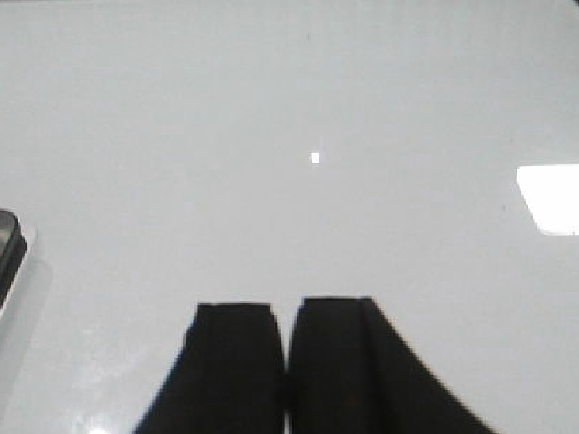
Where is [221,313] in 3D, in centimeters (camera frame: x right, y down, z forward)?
(-1.1, 1.6, 11.5)

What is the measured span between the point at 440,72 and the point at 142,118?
28.3 centimetres

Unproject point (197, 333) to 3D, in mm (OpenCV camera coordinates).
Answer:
(-14, 18, 110)

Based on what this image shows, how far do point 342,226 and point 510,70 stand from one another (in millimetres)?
274

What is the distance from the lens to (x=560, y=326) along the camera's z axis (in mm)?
425

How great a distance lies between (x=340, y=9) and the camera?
0.773 metres

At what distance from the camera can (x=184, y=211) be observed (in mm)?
513

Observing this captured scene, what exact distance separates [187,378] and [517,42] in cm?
67.5

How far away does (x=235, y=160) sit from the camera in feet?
1.830

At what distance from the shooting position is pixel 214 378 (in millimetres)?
96

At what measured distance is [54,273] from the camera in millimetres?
466

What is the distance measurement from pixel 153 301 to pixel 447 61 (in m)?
0.388

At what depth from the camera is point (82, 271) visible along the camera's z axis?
46.7 cm

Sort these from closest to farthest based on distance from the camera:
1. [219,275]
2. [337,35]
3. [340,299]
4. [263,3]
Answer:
[340,299] → [219,275] → [337,35] → [263,3]

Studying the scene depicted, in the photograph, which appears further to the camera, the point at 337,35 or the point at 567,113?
the point at 337,35

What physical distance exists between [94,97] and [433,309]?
378 millimetres

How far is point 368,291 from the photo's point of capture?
17.67 inches

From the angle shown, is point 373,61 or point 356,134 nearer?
point 356,134

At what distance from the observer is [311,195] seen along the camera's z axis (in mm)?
522

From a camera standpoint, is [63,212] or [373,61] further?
[373,61]

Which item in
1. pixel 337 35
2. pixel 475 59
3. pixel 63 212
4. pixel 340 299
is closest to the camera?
pixel 340 299

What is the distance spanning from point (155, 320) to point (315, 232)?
0.128 m

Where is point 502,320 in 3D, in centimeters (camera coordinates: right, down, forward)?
(12.8, 6.2, 42.9)
